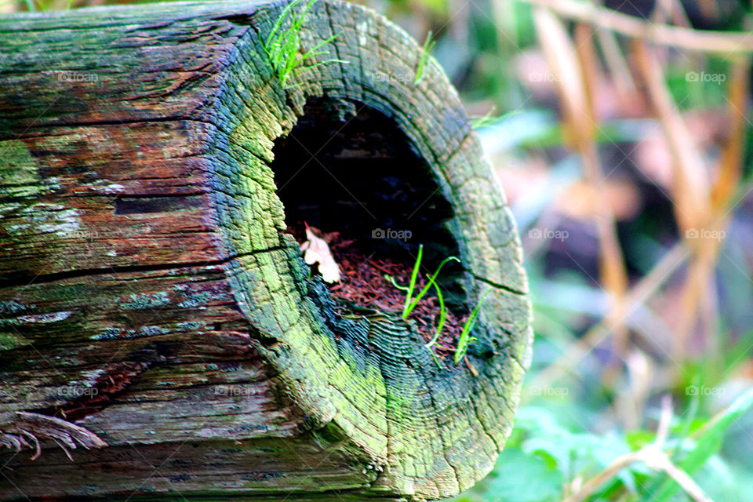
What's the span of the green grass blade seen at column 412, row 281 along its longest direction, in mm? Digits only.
50
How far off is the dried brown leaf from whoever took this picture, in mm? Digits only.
527
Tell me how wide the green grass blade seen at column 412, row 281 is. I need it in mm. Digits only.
3
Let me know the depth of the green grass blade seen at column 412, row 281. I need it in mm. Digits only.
504
